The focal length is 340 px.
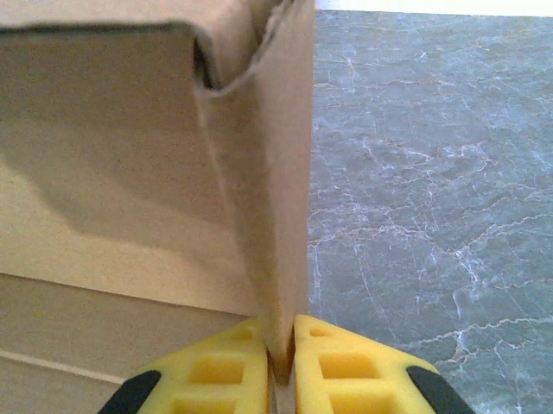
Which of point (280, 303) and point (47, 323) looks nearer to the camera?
point (280, 303)

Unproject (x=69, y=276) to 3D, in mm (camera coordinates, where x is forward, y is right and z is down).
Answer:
(166, -104, 36)

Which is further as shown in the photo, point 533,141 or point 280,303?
point 533,141

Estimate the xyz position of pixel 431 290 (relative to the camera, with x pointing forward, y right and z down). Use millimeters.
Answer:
(166, 75, 43)

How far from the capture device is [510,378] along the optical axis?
0.141 meters

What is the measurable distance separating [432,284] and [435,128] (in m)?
0.123

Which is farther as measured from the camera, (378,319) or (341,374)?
(378,319)

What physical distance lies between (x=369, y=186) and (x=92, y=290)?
165 mm

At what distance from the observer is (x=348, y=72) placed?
0.289 meters

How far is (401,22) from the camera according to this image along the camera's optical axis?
34.2 centimetres

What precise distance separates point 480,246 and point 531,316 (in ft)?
0.130

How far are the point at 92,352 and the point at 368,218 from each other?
155 millimetres

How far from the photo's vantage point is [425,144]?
0.230m

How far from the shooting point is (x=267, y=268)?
0.215 ft

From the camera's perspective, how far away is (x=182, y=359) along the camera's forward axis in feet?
0.224

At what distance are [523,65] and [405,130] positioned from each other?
140mm

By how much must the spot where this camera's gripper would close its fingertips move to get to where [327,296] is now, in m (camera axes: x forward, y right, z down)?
(0.074, 0.023, 0.010)

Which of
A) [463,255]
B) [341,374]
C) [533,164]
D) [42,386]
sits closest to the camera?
[341,374]

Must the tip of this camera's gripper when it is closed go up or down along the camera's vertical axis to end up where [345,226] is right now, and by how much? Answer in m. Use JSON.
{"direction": "up", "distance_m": 0.023}

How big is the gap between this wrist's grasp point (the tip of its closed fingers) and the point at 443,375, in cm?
9.3

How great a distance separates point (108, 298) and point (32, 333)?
37 mm

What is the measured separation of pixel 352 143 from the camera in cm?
23.4

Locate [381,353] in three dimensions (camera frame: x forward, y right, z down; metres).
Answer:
(0.069, 0.021, 0.031)

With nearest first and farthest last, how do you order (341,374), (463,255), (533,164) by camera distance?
(341,374) < (463,255) < (533,164)

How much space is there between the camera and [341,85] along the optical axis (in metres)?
0.278

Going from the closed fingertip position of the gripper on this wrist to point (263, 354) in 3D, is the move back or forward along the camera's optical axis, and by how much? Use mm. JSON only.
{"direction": "back", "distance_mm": 24}

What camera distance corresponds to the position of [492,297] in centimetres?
16.2
